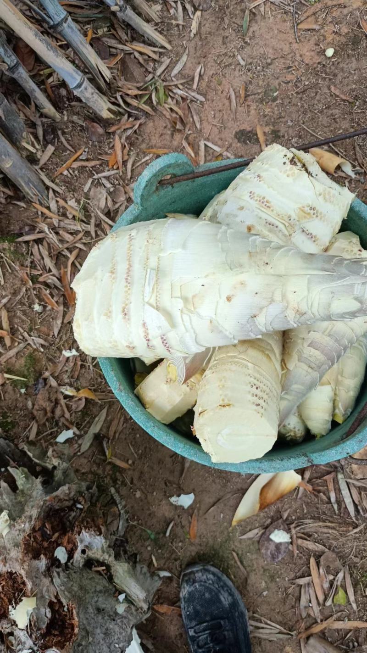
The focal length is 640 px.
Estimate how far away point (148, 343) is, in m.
0.71
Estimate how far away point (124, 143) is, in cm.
111.2
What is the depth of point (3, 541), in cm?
80.7
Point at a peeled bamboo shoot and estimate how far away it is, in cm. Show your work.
Location: (283, 200)
Endpoints: (214, 198), (348, 207)
Size in pixels = sqrt((348 - 214)^2 + (207 - 198)^2) = 134 px
Physical size ≈ 16.5 cm
Depth = focal length * physical size / size in pixels = 640 * 16.5 / 134 = 78.8 cm
